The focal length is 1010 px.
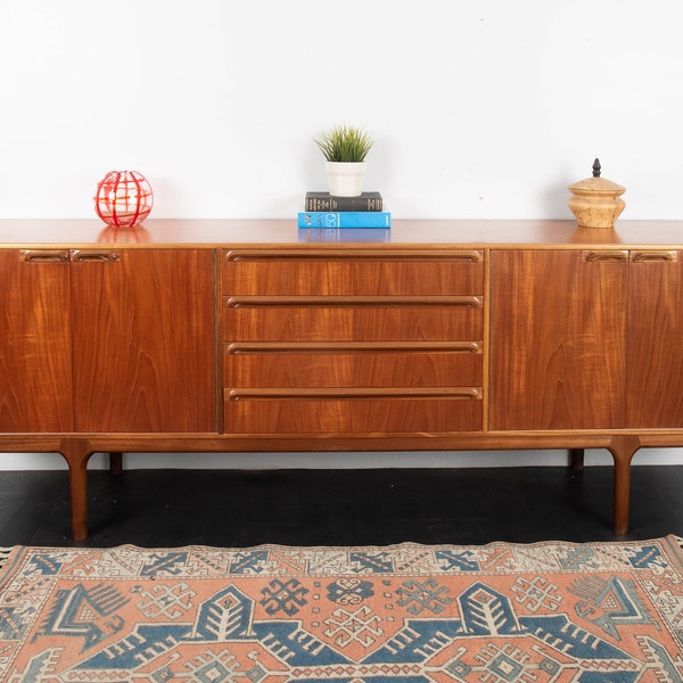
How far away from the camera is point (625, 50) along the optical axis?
3260mm

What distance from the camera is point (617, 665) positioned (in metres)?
2.24

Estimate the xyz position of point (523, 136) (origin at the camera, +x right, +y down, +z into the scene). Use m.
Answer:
(0.60, -0.67, 3.31)

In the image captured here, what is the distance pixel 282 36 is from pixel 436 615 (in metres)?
1.86

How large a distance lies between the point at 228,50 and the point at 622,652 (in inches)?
84.0

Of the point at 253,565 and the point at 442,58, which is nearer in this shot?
the point at 253,565

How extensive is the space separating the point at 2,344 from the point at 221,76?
1117 mm

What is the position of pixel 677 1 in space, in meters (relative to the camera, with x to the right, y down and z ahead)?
(1.08, -1.09, 3.24)

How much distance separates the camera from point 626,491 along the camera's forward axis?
295 cm

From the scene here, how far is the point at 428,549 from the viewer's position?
2797 millimetres

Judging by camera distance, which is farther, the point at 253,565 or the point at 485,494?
the point at 485,494

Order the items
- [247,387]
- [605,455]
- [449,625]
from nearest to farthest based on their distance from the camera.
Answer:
[449,625] → [247,387] → [605,455]

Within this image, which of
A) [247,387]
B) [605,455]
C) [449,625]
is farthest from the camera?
[605,455]

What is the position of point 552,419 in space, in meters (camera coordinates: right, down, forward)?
(0.60, 0.22, 2.88)

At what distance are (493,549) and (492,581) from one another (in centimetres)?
18

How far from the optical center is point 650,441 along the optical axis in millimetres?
2910

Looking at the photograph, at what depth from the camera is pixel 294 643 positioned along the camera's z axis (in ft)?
7.67

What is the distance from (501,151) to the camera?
332cm

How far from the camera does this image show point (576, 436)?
2.90m

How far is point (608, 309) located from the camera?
2828 mm

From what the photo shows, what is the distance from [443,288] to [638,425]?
0.70 metres

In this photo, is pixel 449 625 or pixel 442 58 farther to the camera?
pixel 442 58

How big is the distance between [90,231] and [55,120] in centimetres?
50
